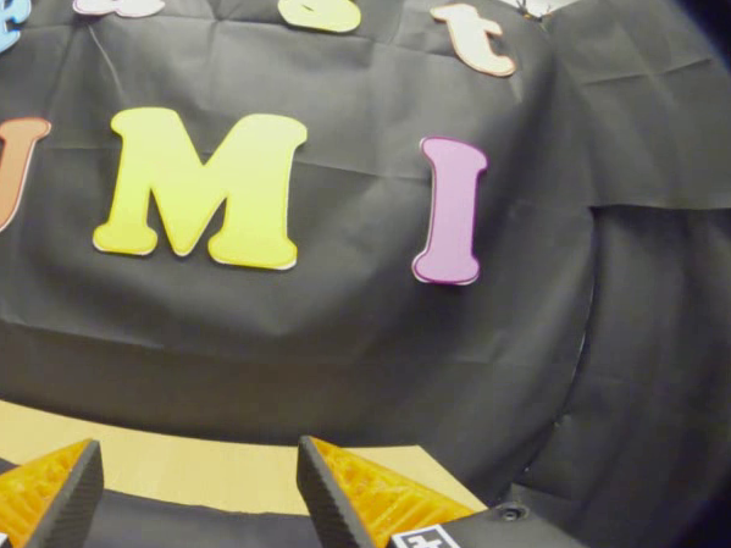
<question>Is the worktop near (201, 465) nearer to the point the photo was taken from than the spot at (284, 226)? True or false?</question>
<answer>true</answer>
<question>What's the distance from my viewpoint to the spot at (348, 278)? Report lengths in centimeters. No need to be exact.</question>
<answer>approximately 67 cm</answer>
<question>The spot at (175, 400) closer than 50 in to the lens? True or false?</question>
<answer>true</answer>
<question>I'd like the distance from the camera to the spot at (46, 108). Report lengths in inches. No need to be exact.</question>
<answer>approximately 21 in</answer>
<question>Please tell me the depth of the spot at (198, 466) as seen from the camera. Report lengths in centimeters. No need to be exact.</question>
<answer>approximately 49 cm</answer>
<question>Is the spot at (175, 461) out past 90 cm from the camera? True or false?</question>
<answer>false</answer>
